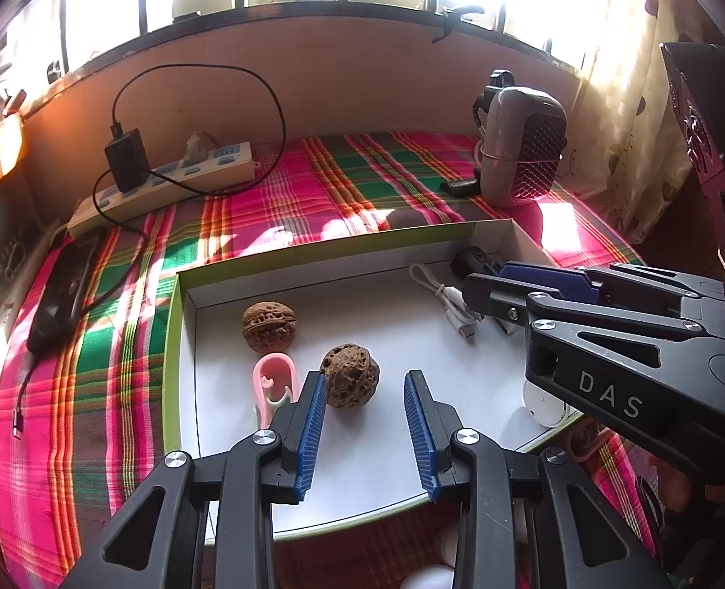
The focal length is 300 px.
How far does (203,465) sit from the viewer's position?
0.222ft

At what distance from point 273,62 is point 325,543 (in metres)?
0.482

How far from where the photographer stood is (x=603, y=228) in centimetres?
30.1

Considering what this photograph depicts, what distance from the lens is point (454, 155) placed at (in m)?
0.387

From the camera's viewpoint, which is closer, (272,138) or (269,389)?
(269,389)

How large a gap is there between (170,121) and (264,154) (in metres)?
0.155

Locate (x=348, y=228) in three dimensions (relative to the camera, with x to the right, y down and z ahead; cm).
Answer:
(-1.1, -5.5, 24.6)

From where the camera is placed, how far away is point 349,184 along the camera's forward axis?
30.2 centimetres

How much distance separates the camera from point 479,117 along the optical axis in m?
0.291

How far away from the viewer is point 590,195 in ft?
1.699

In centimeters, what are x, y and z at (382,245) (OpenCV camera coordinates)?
(1.3, -3.1, 19.1)

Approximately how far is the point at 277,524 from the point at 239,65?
1.532ft

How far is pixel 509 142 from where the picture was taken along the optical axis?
0.228 m

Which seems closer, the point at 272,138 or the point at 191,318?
the point at 191,318

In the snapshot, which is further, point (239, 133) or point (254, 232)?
point (239, 133)

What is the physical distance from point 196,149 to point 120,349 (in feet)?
0.818

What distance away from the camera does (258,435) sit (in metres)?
0.077

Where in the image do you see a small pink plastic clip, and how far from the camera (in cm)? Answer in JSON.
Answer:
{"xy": [276, 381], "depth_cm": 13.7}
